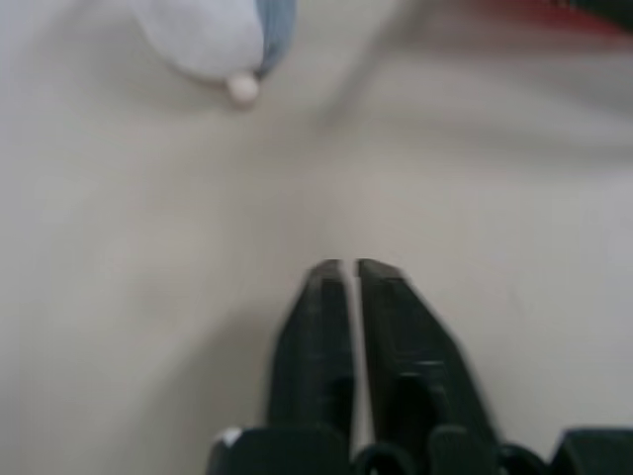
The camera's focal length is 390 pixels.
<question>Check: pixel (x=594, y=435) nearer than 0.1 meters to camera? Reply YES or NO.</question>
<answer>YES.</answer>
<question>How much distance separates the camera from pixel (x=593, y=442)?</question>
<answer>0.056 meters.</answer>
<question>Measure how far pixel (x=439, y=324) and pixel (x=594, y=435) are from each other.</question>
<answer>0.028 meters.</answer>
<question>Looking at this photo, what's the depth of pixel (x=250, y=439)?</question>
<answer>0.052 meters.</answer>
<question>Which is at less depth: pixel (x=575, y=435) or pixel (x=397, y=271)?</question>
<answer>Pixel (x=575, y=435).</answer>
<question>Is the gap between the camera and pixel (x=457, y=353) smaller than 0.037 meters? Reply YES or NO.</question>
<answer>NO.</answer>
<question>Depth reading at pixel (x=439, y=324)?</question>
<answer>0.074 meters.</answer>
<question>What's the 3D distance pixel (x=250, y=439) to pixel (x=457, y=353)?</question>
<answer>0.038 meters.</answer>
